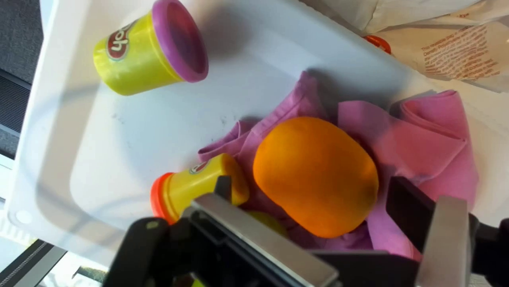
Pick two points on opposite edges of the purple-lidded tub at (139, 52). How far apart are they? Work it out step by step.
True size: about 6.6 cm
Edge pixels: (93, 58), (201, 36)
Apparent size = sqrt((201 - 93)^2 + (58 - 36)^2) = 110 px
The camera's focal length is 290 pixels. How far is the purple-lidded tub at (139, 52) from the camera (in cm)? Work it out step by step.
Distance from the camera = focal length * true size / apparent size = 290 * 6.6 / 110 = 17.4 cm
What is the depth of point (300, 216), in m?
0.154
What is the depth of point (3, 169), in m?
1.226
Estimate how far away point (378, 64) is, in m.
0.195
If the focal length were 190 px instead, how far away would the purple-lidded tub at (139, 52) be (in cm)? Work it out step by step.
Distance from the camera = focal length * true size / apparent size = 190 * 6.6 / 110 = 11.4 cm
